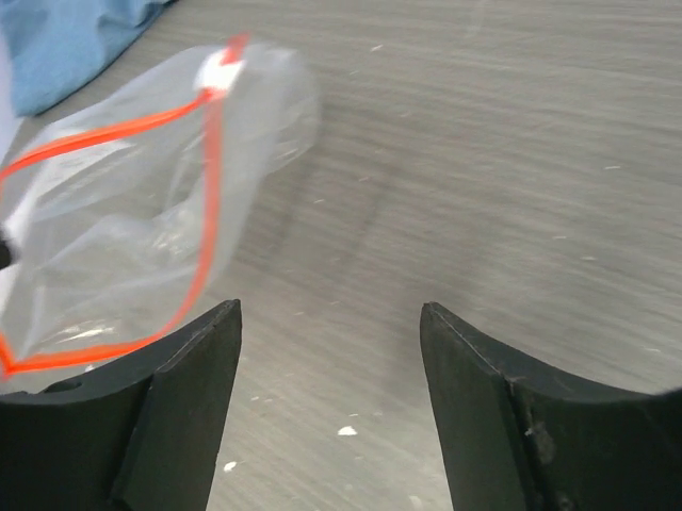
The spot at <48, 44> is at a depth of 0.534 m.
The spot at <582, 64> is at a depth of 0.299 m.
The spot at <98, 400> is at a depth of 0.063 m.
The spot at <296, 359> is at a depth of 0.333 m.
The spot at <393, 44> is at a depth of 0.364 m.
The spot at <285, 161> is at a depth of 0.373 m.
